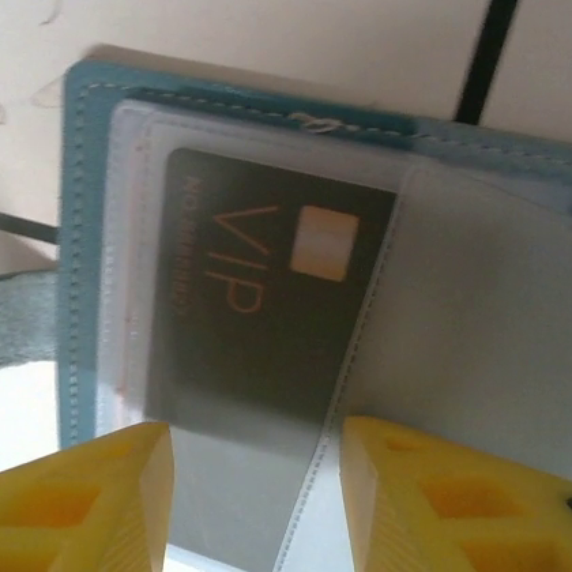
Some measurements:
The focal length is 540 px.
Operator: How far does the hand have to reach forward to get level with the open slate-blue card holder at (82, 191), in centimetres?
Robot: About 2.3 cm along the axis.
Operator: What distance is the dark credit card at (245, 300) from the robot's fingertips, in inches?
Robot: 1.0 in from the fingertips.
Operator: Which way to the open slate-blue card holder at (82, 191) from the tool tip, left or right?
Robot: Left for the open slate-blue card holder at (82, 191).
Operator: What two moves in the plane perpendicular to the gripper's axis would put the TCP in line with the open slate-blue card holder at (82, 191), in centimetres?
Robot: Shift 3.1 cm to the left and 3.9 cm up.
